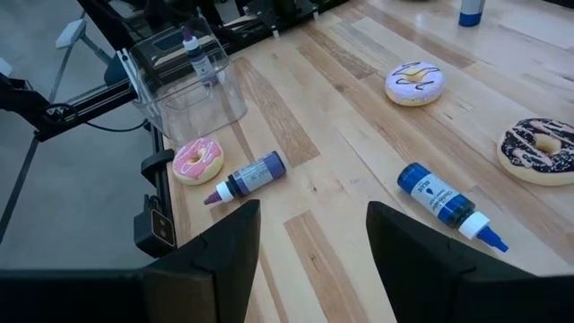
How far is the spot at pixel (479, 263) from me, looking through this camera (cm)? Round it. Its depth is about 6cm.
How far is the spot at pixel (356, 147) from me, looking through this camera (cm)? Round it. Its depth is about 41cm.
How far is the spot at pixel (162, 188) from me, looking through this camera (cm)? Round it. Its depth is about 46cm.
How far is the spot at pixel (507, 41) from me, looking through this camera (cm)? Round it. Its depth is about 47cm.
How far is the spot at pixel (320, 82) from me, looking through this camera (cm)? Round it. Its depth is about 53cm.
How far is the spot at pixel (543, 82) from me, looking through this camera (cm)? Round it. Its depth is about 40cm.
